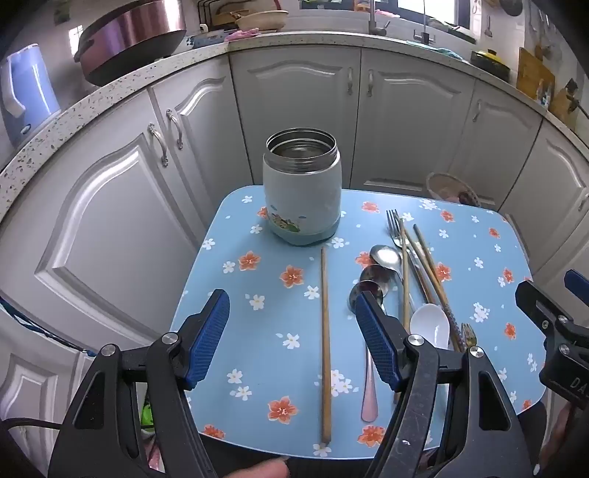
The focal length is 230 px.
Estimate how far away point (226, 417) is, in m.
0.179
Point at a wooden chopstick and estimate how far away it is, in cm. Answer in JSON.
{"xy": [326, 357], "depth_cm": 21.6}
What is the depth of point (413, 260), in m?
0.278
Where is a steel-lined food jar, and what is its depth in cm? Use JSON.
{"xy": [301, 168], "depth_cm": 22.4}
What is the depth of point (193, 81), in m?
0.452
